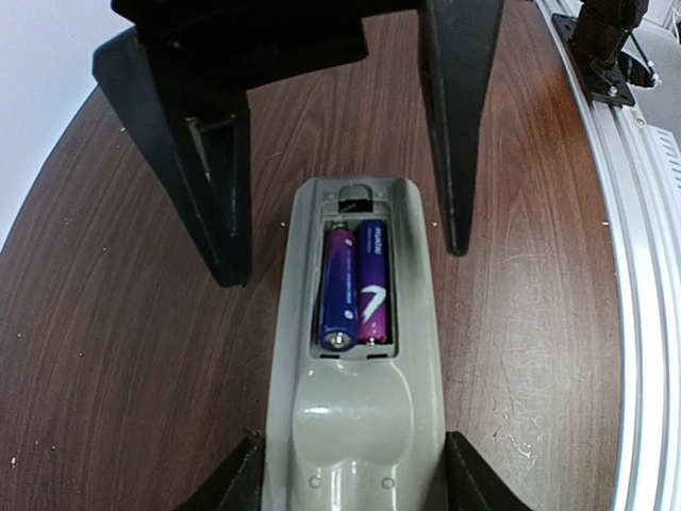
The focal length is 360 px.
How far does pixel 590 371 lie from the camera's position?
0.208 meters

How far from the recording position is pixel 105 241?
30.3 centimetres

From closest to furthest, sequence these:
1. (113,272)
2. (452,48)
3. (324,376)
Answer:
(452,48) → (324,376) → (113,272)

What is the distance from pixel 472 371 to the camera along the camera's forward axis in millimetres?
221

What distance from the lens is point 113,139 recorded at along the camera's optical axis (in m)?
0.369

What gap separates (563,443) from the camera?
0.629ft

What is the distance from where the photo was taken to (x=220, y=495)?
2.63 inches

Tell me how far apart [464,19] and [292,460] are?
0.108 metres

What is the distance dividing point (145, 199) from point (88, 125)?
238 millimetres

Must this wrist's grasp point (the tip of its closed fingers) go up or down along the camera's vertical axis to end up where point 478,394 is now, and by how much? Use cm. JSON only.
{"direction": "down", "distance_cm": 3.1}

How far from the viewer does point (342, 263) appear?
0.352ft

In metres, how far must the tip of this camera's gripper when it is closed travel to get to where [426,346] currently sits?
0.037

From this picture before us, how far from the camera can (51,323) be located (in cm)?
27.4

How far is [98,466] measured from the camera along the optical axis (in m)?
0.215

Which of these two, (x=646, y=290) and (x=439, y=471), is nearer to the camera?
(x=439, y=471)

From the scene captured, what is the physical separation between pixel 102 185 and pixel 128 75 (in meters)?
0.353

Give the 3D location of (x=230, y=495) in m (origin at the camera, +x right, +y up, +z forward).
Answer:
(-0.028, -0.054, 0.070)

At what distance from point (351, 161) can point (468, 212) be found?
0.766 feet

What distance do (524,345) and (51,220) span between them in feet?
1.669

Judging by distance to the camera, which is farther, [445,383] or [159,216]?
[159,216]

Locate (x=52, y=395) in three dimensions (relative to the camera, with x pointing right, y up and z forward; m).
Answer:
(-0.281, -0.122, 0.243)

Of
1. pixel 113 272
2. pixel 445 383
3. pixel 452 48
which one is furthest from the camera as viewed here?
pixel 113 272

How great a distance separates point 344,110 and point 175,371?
280 millimetres

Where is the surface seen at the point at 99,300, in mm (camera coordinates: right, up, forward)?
(-232, -32, 276)

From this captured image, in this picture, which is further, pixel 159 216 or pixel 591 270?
pixel 159 216

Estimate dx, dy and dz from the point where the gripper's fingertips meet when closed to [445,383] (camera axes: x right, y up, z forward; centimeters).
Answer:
(6.2, -2.4, 12.7)

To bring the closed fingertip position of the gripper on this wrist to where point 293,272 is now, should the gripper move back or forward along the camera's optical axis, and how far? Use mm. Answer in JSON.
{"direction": "forward", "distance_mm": 18}
